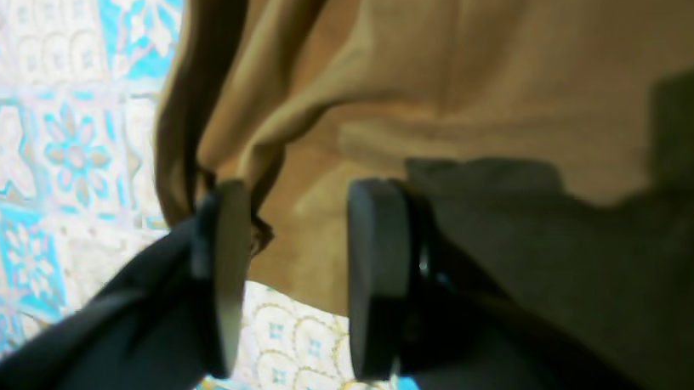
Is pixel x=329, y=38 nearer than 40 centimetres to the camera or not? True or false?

true

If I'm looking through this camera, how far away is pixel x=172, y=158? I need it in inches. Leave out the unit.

9.5

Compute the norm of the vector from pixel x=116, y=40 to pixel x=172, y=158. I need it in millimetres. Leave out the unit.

94

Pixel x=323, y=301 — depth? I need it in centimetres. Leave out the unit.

23.6

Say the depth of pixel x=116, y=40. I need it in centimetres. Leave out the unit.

27.8

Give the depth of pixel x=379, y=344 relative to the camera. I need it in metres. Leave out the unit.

0.086

